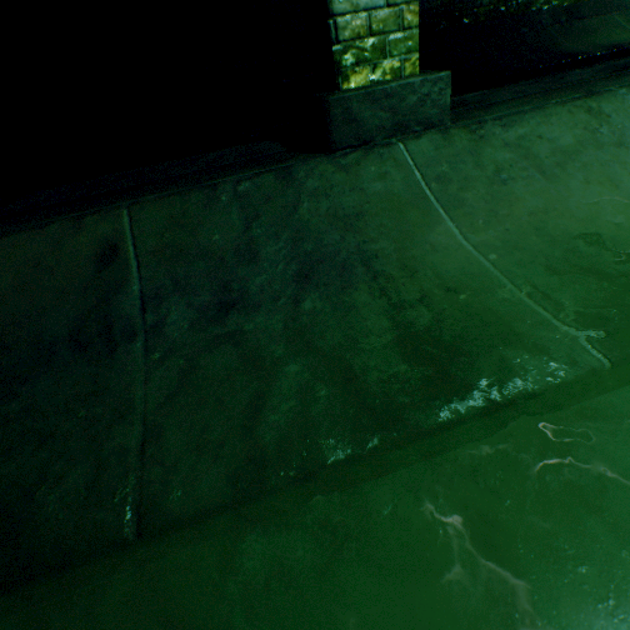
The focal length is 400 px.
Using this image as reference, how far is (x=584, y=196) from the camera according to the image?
5.52 feet

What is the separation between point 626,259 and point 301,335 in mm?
1177

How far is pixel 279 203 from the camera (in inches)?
68.1

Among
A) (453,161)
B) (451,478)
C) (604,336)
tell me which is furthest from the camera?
(453,161)

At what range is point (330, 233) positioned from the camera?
164cm

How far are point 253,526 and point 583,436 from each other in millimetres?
879

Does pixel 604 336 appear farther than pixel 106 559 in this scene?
Yes

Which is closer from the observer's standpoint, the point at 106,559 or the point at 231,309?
the point at 106,559

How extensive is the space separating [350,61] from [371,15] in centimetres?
19

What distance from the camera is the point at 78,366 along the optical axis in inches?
52.7

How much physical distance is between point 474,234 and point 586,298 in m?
0.49

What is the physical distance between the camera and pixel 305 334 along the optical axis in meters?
1.31

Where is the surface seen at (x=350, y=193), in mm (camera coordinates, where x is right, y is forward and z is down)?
(157, 1751, -525)

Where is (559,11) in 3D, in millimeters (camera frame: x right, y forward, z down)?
(4045, 6654, -4993)

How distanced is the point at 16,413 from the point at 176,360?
0.48 metres

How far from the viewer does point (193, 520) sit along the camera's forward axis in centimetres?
91

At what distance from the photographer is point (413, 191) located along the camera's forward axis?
5.74 feet

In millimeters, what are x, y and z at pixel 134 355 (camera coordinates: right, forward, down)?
(-596, 1344, 137)

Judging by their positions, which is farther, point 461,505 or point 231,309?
point 231,309

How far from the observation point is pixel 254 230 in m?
1.67

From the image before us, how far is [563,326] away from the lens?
117 cm

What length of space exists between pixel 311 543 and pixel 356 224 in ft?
3.90

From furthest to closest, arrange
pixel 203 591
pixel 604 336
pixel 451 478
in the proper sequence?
pixel 604 336, pixel 451 478, pixel 203 591
